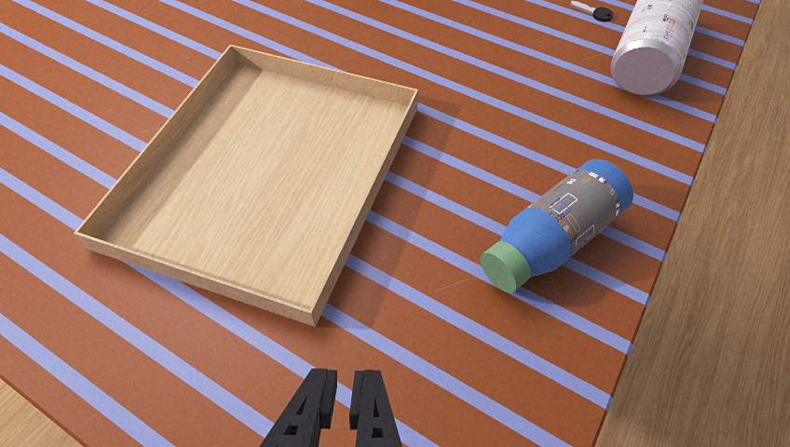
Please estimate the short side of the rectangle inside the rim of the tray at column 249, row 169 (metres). 0.17 m
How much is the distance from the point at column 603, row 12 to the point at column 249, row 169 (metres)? 0.37 m
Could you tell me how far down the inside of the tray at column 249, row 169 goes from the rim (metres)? 0.02 m
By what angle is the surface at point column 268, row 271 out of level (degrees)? 0 degrees
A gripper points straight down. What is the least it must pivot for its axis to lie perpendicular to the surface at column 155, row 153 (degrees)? 90 degrees
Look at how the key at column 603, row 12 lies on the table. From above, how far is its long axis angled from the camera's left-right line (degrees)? 37 degrees
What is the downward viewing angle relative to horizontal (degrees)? 56 degrees
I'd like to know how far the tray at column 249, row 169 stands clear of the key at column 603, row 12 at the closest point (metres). 0.21 m
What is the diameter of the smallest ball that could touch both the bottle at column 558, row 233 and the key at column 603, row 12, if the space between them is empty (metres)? 0.21 m
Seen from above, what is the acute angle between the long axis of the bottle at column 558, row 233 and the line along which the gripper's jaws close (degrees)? 41 degrees
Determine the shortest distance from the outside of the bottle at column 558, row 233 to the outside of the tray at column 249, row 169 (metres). 0.09 m
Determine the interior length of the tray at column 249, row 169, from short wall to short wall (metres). 0.20 m
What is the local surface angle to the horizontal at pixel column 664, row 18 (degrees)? 3 degrees
